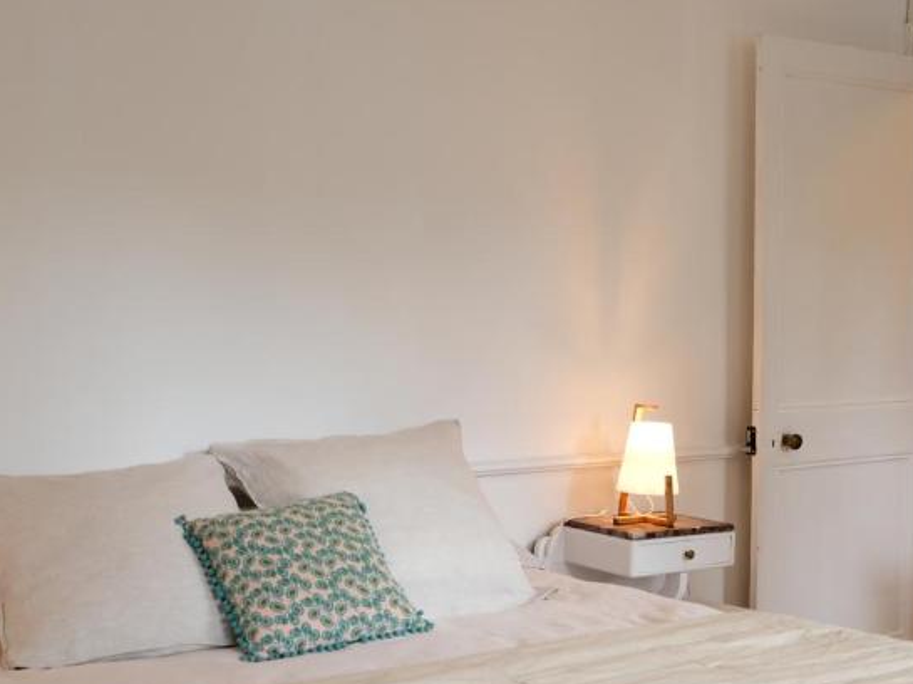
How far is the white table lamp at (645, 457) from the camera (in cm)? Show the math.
Edges: (647, 404), (643, 518)
Actual size ≈ 33.7 cm
Apparent size = √((647 - 643)² + (518 - 404)²) = 114 px
Focal length ≈ 1340 px
Depth = focal length × actual size / apparent size = 1340 × 33.7 / 114 = 396.1 cm
